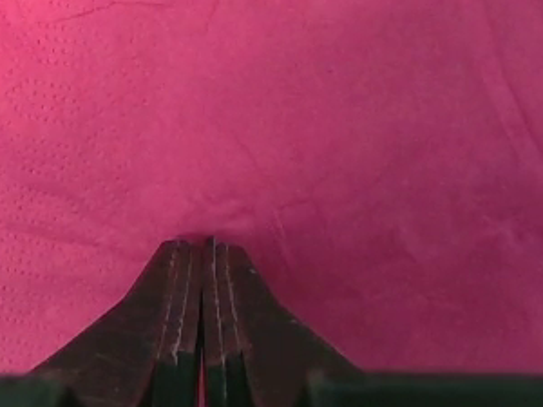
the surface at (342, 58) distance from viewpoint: 148 mm
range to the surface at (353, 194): 155 mm
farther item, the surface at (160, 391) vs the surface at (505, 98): The surface at (505, 98)
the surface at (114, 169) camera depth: 150 mm
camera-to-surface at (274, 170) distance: 152 mm
